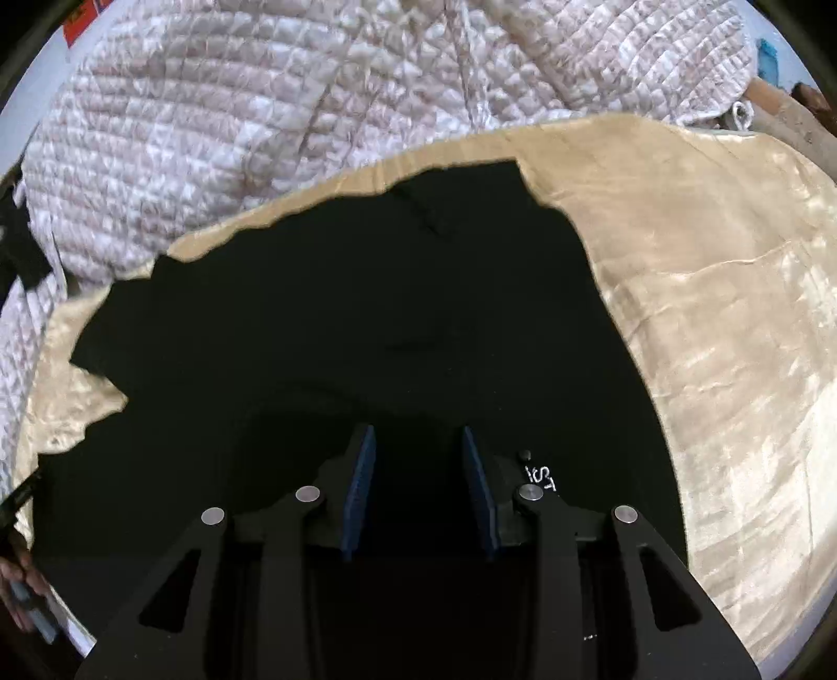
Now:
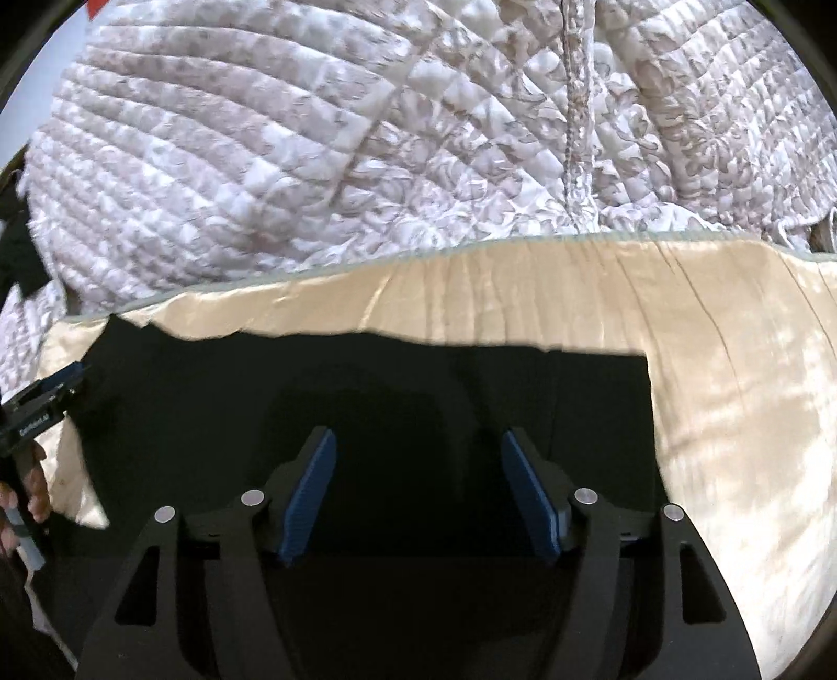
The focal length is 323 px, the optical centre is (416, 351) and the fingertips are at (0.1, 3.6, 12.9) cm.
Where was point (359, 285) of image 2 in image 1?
[325, 188]
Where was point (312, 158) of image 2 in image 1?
[286, 114]
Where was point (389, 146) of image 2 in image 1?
[338, 103]
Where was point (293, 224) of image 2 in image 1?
[273, 168]
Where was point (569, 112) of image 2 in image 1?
[459, 60]
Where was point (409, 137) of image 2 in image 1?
[351, 96]
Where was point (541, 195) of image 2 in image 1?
[452, 122]
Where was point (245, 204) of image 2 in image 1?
[237, 156]
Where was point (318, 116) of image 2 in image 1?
[289, 87]
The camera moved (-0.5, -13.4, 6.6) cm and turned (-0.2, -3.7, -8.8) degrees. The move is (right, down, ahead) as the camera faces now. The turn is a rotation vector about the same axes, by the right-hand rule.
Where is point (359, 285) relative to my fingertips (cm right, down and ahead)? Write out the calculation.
In image 1: (325, 188)
Lens distortion: too large to triangulate
Depth ≈ 23.1 cm
Right of the camera = (x − centre x) × depth / focal length = (359 − 416) × 23.1 / 323 = -4.1 cm
Down from the camera = (y − centre y) × depth / focal length = (285 − 351) × 23.1 / 323 = -4.7 cm
Offset = (right, down, depth) − fingertips = (-4.1, -4.7, 23.1) − (0.1, 3.6, 12.9) = (-4.2, -8.3, 10.2) cm
Between the fingers? no
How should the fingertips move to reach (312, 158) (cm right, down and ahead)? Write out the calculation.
In image 1: (286, 114)
Lens distortion: too large to triangulate
Depth ≈ 21.1 cm
Right of the camera ≈ -8.2 cm
Down from the camera ≈ -15.2 cm
Offset = (right, down, depth) − fingertips = (-8.2, -15.2, 21.1) − (0.1, 3.6, 12.9) = (-8.3, -18.8, 8.2) cm
Between the fingers? no
